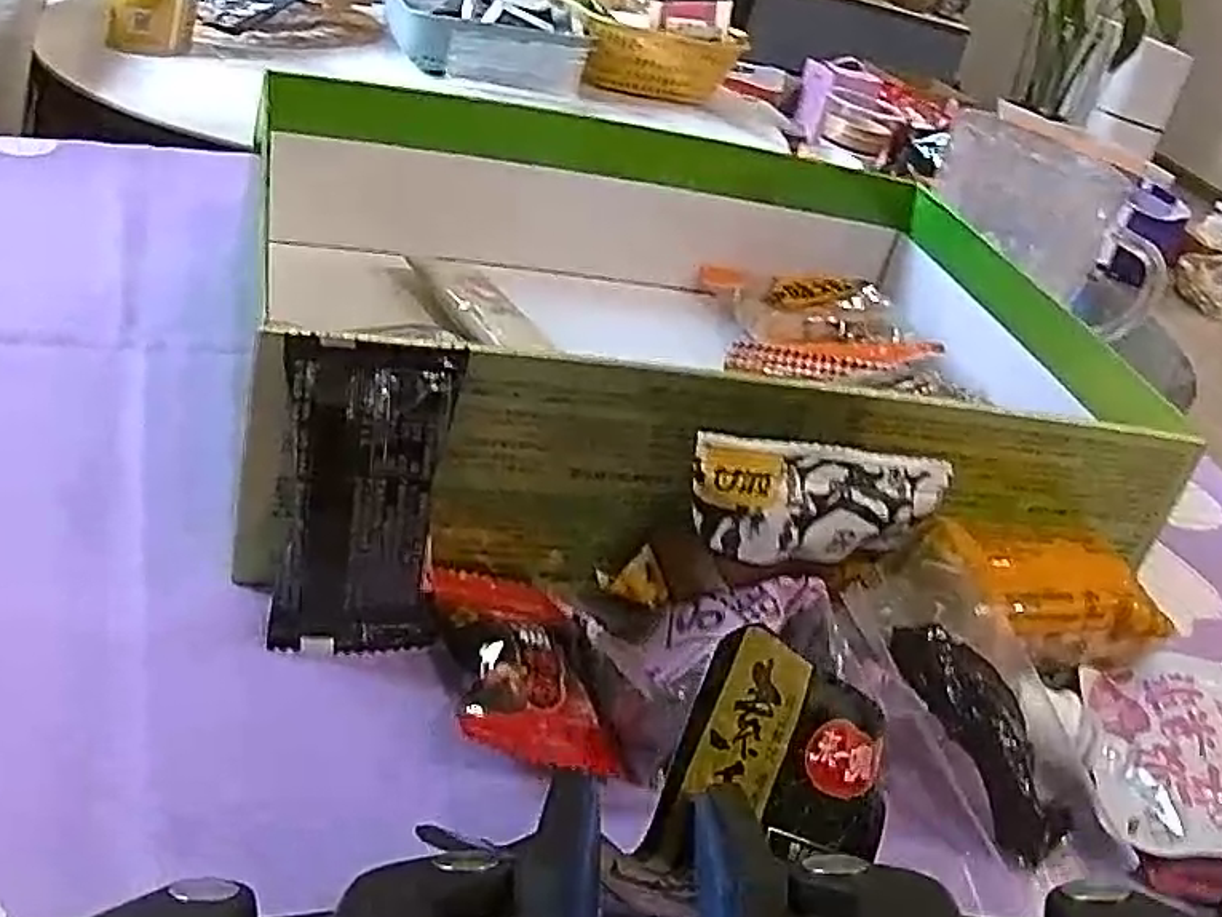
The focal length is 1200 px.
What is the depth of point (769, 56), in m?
2.71
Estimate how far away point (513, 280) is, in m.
0.45
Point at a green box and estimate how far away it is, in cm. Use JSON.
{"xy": [569, 452], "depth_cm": 27.3}
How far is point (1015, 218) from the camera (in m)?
0.48
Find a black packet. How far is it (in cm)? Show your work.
Location: (357, 502)
Opposite edges: (356, 654), (377, 338)
Span in the image = √((377 - 356)² + (654 - 338)²) = 317 px
Real span ≈ 7.0 cm
Distance from the camera = focal length × real span / span in the image = 1200 × 7.0 / 317 = 26.5 cm
